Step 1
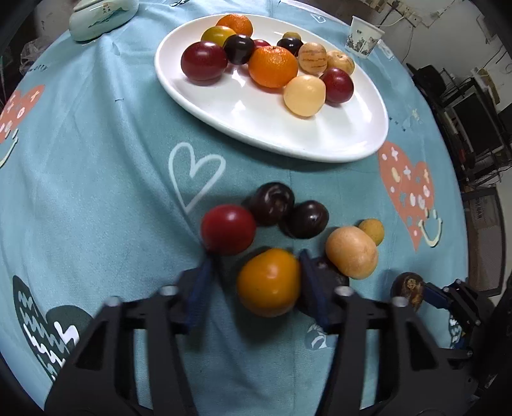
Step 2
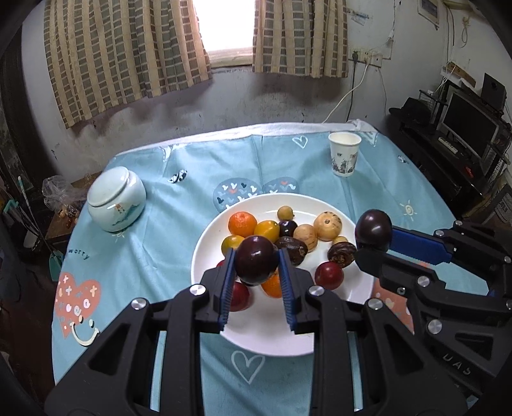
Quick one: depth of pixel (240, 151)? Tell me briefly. It's about 46.6 cm away.
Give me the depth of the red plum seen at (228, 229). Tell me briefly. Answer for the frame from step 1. Roughly 10.0 cm from the viewpoint.
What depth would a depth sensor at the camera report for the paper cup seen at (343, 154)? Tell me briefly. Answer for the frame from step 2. Maybe 36.1 cm.
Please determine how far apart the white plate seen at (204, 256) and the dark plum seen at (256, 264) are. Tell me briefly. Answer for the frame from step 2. Best guess: 18.7 cm.
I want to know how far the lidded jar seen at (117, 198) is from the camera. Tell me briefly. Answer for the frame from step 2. Roughly 29.1 cm.
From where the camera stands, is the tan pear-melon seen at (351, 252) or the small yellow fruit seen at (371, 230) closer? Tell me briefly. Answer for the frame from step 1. That would be the tan pear-melon.
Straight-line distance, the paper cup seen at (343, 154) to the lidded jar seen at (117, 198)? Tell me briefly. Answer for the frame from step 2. ~44.4 cm
